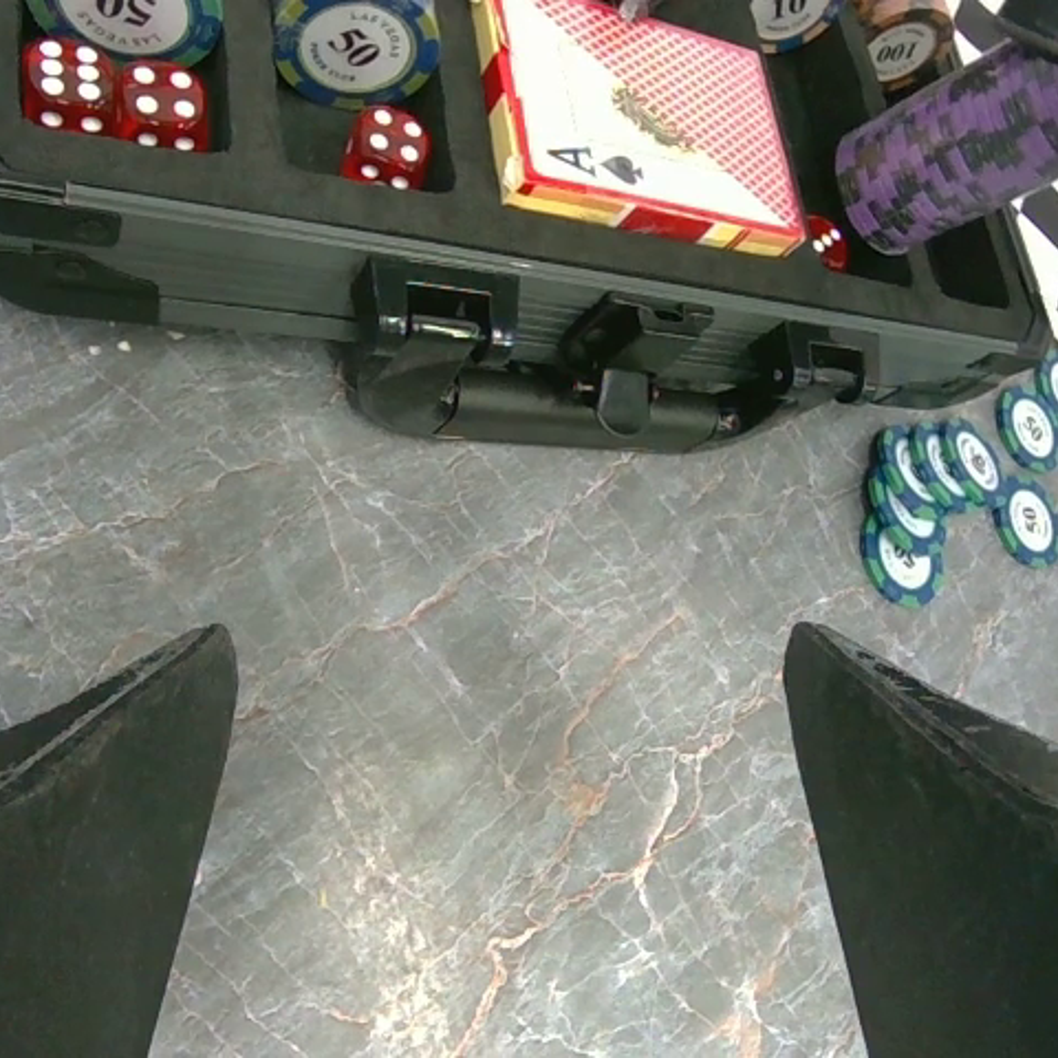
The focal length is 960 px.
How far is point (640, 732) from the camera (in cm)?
28.4
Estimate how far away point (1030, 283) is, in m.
0.329
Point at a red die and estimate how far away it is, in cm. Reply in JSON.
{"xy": [386, 153], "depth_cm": 22.3}
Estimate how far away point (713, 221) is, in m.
0.248
